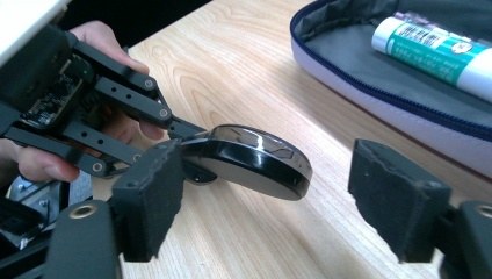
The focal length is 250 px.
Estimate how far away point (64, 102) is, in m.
0.15
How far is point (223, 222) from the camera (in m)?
0.16
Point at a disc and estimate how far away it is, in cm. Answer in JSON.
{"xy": [255, 159], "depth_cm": 9.2}
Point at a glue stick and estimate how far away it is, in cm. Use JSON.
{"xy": [441, 49], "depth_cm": 16.0}
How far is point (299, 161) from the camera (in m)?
0.10
